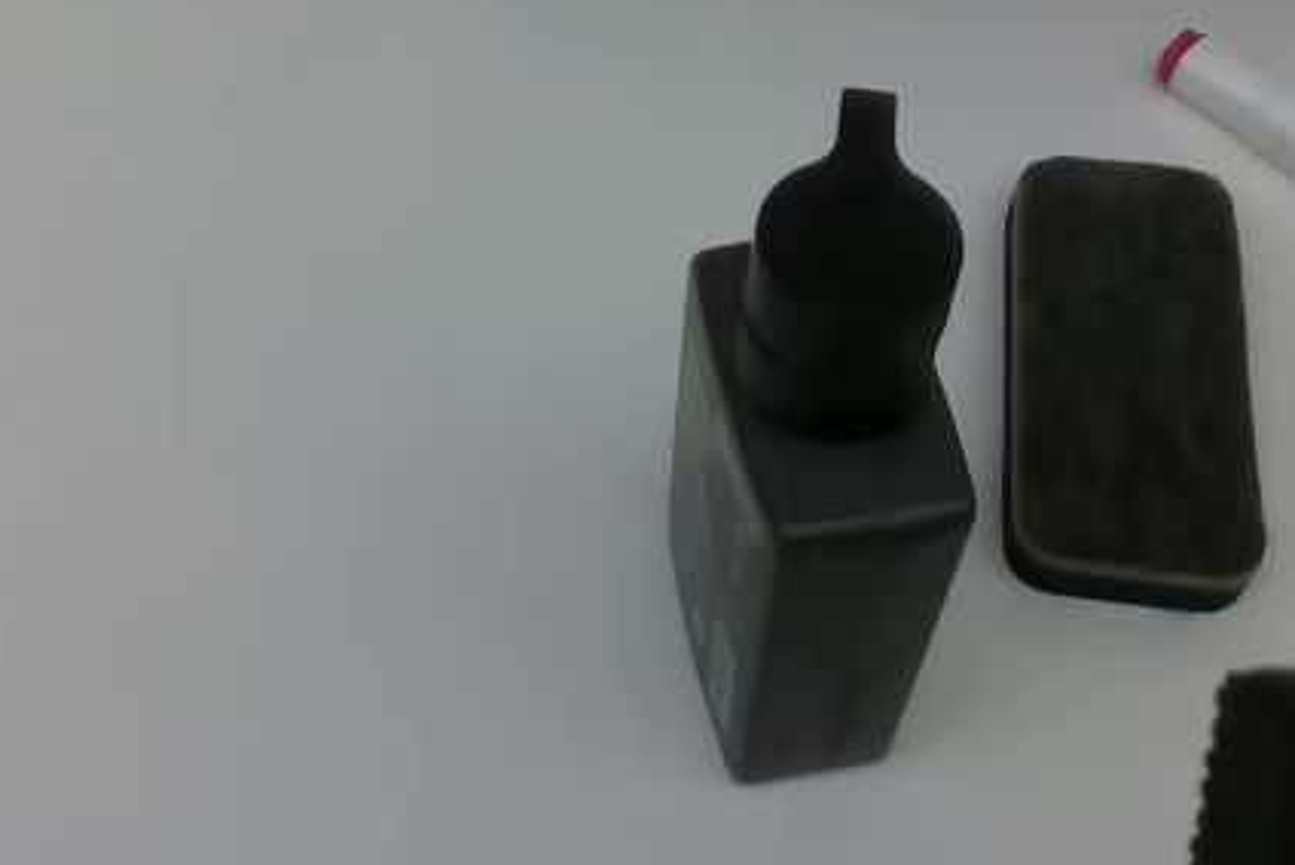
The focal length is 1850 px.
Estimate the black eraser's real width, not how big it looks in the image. about 2.1 in
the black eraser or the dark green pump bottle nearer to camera the dark green pump bottle
